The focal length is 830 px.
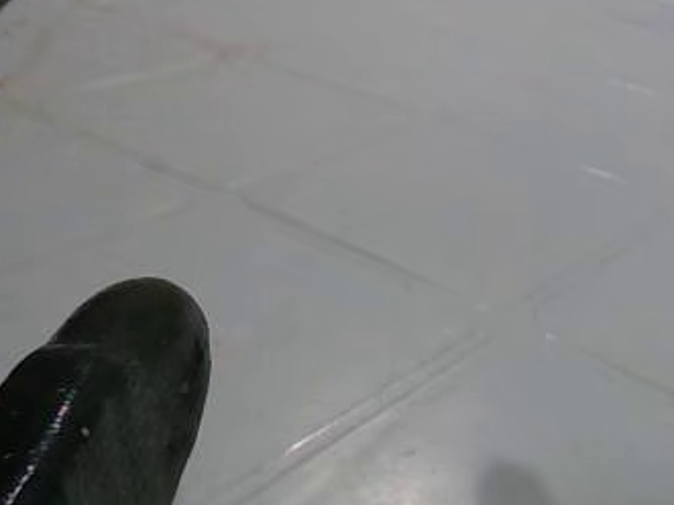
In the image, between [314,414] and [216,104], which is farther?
[216,104]

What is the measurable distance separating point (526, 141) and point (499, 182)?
45 mm

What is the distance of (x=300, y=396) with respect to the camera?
20.1 cm

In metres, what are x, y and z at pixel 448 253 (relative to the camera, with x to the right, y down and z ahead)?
(0.036, 0.000, 0.262)

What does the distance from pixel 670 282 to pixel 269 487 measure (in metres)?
0.15

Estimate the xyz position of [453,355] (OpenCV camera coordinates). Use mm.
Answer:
(31, 27, 218)

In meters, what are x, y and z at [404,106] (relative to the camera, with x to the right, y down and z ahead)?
(0.031, -0.065, 0.372)

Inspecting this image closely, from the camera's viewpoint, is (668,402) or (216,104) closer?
(668,402)

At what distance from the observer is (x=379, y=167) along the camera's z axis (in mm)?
314

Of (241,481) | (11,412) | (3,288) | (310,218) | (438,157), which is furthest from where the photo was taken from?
(438,157)

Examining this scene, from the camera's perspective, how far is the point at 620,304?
9.48 inches

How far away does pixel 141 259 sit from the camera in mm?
250

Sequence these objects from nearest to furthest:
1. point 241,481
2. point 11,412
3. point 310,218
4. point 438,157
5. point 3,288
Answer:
point 11,412, point 241,481, point 3,288, point 310,218, point 438,157

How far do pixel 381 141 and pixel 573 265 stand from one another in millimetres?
107

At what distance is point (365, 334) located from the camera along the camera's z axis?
223 millimetres

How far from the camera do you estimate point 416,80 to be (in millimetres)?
403

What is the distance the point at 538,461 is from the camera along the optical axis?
0.18 meters

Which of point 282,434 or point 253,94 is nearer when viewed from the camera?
point 282,434

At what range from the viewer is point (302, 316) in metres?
0.23

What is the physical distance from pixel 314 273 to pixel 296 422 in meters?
0.06

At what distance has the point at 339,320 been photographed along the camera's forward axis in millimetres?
228
